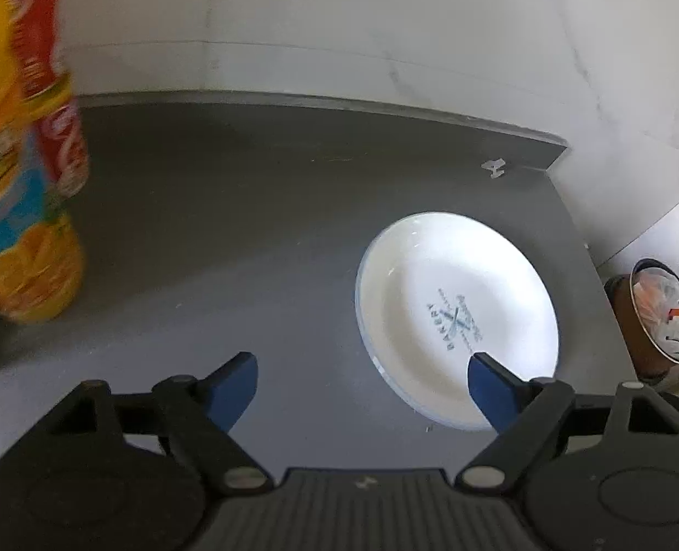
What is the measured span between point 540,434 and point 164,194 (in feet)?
1.037

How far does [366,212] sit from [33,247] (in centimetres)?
26.5

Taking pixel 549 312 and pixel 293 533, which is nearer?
pixel 293 533

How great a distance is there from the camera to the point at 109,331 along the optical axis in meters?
0.248

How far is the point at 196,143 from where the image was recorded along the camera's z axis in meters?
0.333

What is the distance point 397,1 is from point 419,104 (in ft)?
0.391

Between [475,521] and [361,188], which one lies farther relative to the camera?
[361,188]

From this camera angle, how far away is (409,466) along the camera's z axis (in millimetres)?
260

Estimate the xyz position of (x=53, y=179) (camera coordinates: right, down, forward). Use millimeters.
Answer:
(-222, -71, 251)

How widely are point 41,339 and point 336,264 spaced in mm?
235

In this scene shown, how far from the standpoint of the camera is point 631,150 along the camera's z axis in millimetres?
485

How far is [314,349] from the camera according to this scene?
28.4 centimetres

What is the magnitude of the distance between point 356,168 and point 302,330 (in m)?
0.170

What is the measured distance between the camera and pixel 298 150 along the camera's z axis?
0.365m

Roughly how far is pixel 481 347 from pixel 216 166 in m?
0.270

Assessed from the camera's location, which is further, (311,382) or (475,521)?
(311,382)

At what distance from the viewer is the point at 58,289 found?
0.221 metres

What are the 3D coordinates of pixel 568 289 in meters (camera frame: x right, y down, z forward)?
(0.240, 0.016, 0.381)

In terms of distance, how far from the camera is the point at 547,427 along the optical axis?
0.240 feet

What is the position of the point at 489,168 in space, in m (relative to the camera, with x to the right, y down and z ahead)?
(0.170, -0.121, 0.428)

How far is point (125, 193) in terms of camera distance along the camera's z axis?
0.978 ft
